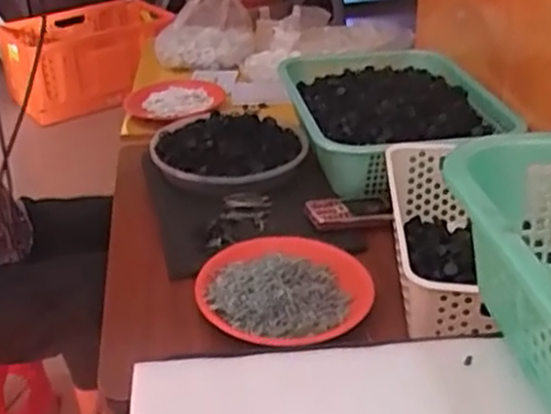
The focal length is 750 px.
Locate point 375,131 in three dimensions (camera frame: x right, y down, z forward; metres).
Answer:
(0.152, -0.114, 1.141)

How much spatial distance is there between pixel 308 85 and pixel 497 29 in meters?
0.43

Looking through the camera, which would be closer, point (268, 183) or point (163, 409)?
point (163, 409)

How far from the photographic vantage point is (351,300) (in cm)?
85.5

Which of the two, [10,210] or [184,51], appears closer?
[10,210]

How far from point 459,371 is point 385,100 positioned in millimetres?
768

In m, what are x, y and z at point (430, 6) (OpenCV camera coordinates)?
(0.352, -0.457, 1.697)

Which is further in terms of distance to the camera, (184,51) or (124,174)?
(184,51)

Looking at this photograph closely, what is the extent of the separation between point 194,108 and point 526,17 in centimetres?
63.1

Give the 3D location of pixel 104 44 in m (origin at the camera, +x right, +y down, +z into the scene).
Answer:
(-0.633, -0.604, 2.710)

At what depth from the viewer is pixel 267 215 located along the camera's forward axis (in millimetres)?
1022

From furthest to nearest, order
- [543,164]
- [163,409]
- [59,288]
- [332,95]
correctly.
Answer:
[332,95]
[59,288]
[543,164]
[163,409]

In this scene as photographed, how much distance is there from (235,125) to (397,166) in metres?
0.28

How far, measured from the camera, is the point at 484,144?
1.640 feet

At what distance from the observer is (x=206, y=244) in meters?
0.95

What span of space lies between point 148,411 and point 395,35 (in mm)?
1416

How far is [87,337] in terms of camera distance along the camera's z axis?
1.08 m

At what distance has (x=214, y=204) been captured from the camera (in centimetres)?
102.2

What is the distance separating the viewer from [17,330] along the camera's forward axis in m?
1.08

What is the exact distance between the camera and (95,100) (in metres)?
2.65

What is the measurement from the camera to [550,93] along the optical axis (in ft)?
3.96

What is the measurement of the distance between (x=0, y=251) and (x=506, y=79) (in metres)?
0.87

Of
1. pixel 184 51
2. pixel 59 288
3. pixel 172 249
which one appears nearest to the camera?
pixel 172 249
